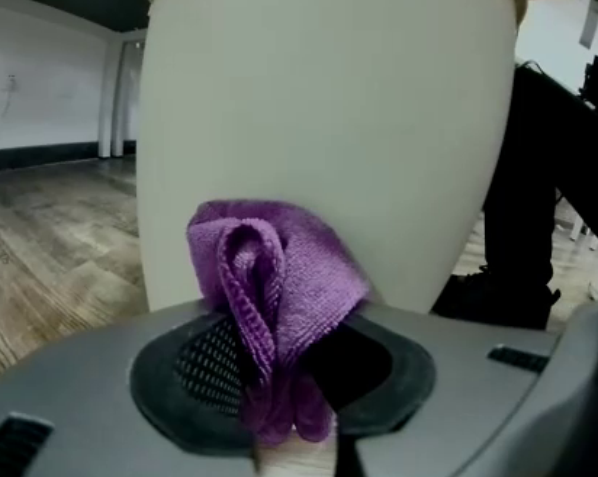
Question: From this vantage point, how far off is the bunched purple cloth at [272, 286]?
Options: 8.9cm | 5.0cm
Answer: 8.9cm

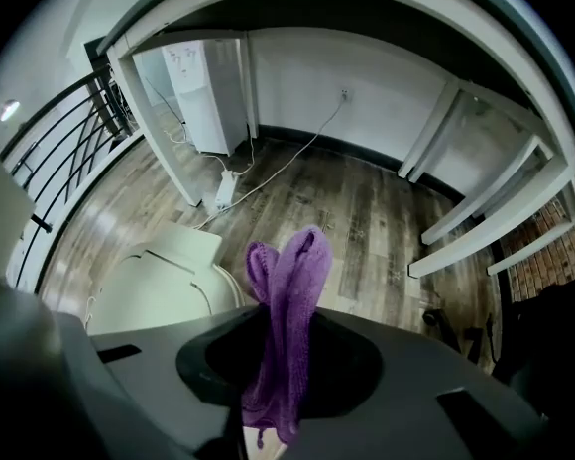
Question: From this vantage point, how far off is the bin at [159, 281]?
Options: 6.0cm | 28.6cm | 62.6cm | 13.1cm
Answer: 13.1cm

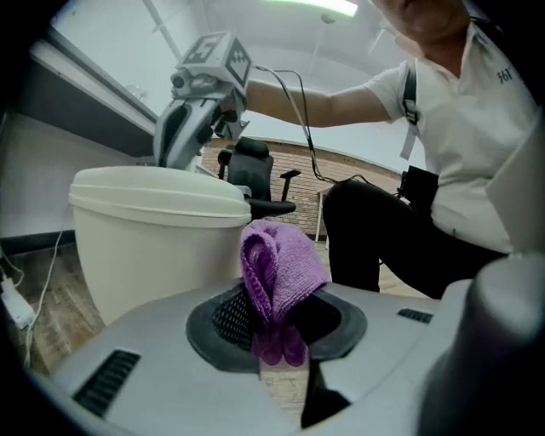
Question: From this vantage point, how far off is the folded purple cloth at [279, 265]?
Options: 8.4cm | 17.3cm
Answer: 8.4cm

